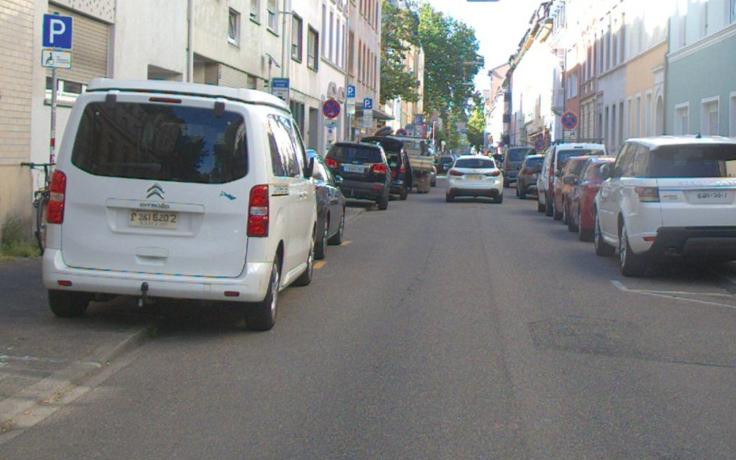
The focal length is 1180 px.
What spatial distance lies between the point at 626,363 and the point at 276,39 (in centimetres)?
2891

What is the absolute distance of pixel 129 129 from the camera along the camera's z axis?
9.80 meters

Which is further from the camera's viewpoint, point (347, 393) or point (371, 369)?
point (371, 369)

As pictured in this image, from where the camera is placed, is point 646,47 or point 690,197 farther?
point 646,47

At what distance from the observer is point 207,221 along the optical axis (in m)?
9.69

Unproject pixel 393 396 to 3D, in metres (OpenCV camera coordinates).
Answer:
(0.17, 0.99, 7.50)

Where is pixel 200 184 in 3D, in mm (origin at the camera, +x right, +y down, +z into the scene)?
(-1332, -354, 9669)

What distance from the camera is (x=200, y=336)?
10.0 metres

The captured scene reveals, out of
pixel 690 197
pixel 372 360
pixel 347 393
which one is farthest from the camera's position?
pixel 690 197

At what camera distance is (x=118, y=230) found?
9.78 meters

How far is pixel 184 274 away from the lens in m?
9.72

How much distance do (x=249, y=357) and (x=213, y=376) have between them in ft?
2.62

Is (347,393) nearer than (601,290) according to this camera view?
Yes

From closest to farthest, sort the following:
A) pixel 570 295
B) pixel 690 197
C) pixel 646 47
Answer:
1. pixel 570 295
2. pixel 690 197
3. pixel 646 47

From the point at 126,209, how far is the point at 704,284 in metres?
7.28

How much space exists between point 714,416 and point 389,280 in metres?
7.16

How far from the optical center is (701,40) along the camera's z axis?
98.6ft

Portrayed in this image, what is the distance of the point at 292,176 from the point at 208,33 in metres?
16.8

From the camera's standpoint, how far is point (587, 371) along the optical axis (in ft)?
27.0

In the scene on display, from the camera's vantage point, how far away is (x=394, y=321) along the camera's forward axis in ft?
35.0

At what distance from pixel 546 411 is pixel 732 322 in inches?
179

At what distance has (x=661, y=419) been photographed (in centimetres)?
680

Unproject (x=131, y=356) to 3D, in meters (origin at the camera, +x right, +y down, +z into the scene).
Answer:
(-1.77, 0.90, 9.21)
